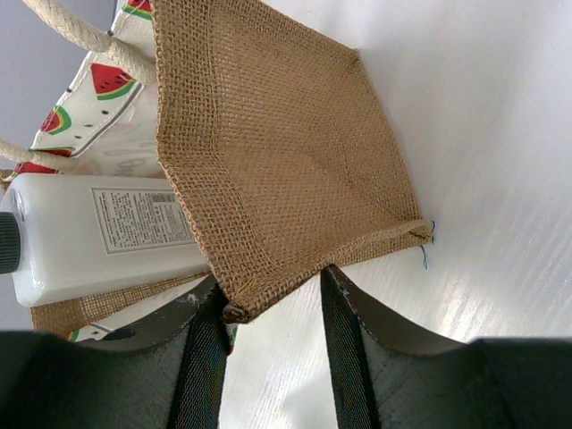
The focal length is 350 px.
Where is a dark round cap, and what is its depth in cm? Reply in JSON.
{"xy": [11, 249], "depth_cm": 19.1}
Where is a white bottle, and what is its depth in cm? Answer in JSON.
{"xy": [80, 236], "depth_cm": 21.3}
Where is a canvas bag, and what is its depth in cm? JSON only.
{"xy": [281, 161], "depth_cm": 15.5}
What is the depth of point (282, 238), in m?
0.131
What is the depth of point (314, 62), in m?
0.193
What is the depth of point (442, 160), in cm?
21.0
